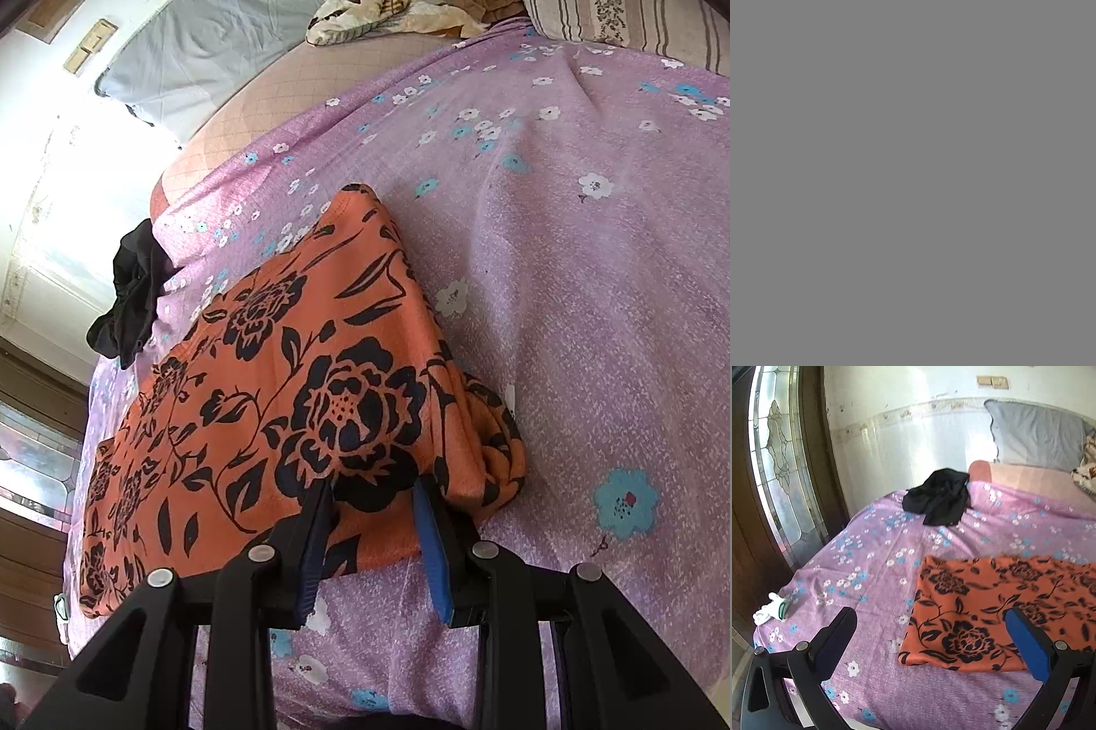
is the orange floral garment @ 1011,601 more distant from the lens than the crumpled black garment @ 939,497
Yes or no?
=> No.
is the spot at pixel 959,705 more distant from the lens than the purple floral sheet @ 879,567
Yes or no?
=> No.
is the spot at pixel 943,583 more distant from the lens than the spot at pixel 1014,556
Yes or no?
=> No.
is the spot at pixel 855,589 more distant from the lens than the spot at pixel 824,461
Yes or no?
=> No.
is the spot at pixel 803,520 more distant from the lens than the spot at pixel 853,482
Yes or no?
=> No.
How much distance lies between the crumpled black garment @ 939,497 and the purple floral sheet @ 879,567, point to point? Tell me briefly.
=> Best guess: 37.2 centimeters.
